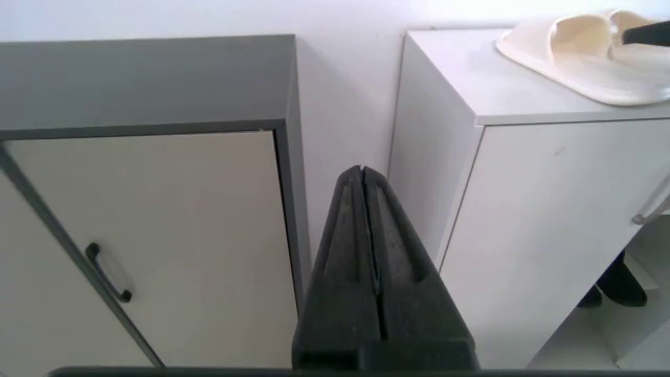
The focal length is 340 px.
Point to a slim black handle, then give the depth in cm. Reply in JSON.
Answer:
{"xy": [93, 252], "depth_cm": 32.5}

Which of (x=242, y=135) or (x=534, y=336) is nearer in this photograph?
(x=242, y=135)

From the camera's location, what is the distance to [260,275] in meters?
0.377

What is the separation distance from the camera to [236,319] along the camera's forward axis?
456mm

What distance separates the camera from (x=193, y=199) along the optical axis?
291 millimetres

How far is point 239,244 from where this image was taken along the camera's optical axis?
33.4 cm

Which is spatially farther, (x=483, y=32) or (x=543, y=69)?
(x=483, y=32)

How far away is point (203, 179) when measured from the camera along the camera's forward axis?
27.6 cm

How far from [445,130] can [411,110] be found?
0.123m

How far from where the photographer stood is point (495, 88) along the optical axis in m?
0.280

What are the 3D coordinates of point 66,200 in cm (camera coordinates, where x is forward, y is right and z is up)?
(28.9, -22.9, -0.6)

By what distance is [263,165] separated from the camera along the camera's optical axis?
0.268m

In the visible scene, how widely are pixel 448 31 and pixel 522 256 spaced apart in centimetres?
28.4

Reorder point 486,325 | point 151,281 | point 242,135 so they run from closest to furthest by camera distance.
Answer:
point 242,135
point 151,281
point 486,325

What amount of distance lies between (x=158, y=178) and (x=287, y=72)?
148 mm

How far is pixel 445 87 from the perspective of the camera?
0.302 metres

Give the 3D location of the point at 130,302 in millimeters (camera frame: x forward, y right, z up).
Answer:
(401, -242, -129)

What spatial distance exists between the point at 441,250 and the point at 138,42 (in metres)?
0.440
